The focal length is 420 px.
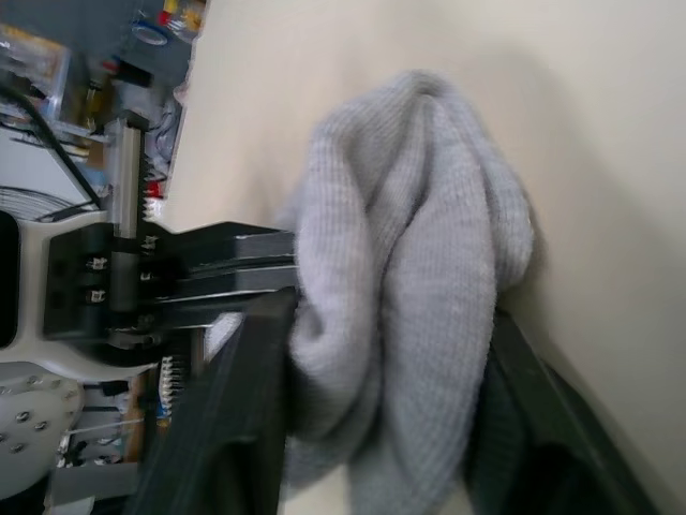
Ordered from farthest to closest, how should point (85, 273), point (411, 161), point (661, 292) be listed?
point (85, 273) → point (411, 161) → point (661, 292)

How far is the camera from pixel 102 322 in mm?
136

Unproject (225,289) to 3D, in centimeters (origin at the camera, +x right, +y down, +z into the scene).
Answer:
(-3.6, 1.1, 12.9)

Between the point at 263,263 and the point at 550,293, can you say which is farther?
the point at 263,263

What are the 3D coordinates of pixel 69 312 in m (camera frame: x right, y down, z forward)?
(-0.091, 0.019, 0.138)

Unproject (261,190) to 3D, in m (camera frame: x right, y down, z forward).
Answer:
(-0.049, -0.038, 0.248)

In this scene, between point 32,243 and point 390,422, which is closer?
point 390,422

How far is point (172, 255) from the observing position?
5.71 inches

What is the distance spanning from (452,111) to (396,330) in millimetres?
61

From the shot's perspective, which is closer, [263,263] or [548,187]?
[548,187]

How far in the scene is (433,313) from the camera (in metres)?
0.071

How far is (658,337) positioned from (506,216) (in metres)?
0.034

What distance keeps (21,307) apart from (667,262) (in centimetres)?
17.6

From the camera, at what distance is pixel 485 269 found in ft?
0.243

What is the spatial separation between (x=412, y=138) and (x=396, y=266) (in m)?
0.035

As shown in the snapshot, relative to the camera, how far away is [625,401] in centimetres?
6.9

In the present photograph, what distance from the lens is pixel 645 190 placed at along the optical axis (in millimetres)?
71

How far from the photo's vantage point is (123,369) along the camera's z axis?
15.3 centimetres

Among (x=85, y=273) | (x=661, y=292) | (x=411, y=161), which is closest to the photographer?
(x=661, y=292)

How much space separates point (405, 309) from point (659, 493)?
0.048m

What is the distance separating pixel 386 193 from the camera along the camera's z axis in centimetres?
9.1

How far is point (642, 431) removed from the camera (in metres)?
0.067
